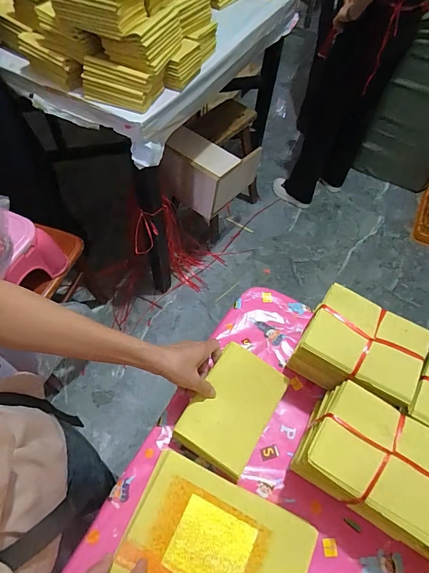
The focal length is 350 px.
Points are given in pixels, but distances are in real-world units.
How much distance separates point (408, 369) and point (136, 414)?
1.012 m

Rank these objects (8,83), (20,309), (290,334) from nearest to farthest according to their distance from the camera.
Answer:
(20,309) < (290,334) < (8,83)

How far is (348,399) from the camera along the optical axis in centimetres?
47.5

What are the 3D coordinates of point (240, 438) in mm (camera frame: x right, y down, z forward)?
(37, 221, 514)

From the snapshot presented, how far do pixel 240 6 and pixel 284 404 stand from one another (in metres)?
1.197

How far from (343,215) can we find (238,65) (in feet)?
3.104

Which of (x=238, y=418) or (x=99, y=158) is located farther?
(x=99, y=158)

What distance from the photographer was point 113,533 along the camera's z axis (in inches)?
19.05

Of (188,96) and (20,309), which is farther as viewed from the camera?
(188,96)

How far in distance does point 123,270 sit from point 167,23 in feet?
3.091

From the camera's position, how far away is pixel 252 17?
1.094m

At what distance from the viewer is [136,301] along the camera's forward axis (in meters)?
1.505

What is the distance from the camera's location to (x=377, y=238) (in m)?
1.681

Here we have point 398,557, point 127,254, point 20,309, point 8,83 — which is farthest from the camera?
point 127,254

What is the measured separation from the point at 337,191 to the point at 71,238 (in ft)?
4.282

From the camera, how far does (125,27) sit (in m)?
0.731

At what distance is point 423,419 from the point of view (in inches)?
17.96

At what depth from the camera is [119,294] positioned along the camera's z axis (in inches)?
59.41

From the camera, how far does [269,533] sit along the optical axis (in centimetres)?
47.6

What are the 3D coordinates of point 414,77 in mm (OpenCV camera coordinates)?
(804, -839, 1418)

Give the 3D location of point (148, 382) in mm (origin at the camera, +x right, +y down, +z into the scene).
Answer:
(-246, 361, 1327)

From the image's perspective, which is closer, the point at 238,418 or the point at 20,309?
the point at 20,309

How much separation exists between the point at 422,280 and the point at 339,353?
133.6 centimetres
